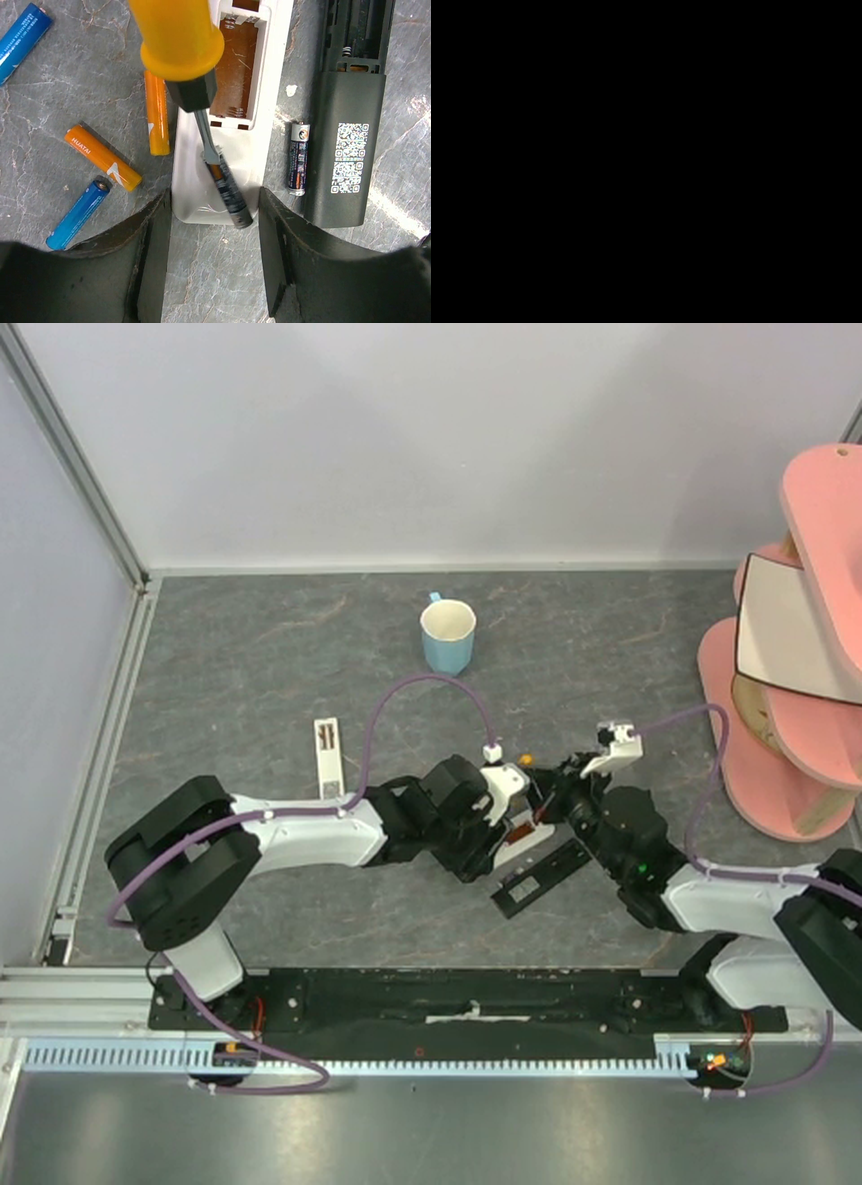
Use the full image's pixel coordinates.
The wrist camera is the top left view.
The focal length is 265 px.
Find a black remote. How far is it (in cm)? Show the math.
Location: (350, 135)
Endpoints: (315, 107), (379, 116)
Apparent size = sqrt((379 - 315)^2 + (116 - 107)^2) = 65 px
True size: about 3.7 cm
Distance = focal length * true size / apparent size = 265 * 3.7 / 65 = 15.1 cm
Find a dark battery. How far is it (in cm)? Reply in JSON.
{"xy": [230, 195], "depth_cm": 13.4}
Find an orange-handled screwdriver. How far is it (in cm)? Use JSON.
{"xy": [178, 40], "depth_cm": 5.2}
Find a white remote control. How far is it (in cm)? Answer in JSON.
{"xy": [232, 101], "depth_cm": 13.5}
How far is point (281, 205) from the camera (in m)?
0.119
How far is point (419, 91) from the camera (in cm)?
16.3
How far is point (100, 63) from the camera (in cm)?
13.2
